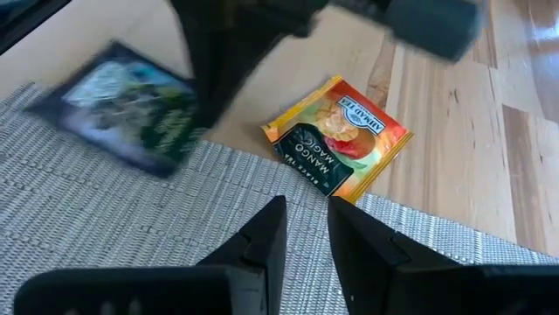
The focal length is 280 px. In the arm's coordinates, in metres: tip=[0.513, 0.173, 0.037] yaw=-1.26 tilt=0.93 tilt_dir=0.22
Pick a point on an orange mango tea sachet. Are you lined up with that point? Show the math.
Orange mango tea sachet: at (336, 139)
Going straight down, the gripper lands at: (298, 233)
Gap right in the picture ≈ 0.023 m
Gap up in the picture ≈ 0.056 m
Picture right, in the arm's axes = (cos(yaw), sin(yaw)) = (cos(-1.26), sin(-1.26)) = (0.306, -0.952)
Picture up, in the arm's axes = (-sin(yaw), cos(yaw)) = (0.952, 0.306)
Move = gap right · picture right + gap up · picture up = 0.023 · (0.306, -0.952) + 0.056 · (0.952, 0.306) = (0.060, -0.005) m
Target = tip + move = (0.513, 0.173) + (0.060, -0.005) = (0.573, 0.168) m
Length of the move = √(0.060² + (-0.005)²) = 0.060 m
Lined up (within 0.02 m)? 0.060 ≥ 0.02, so no
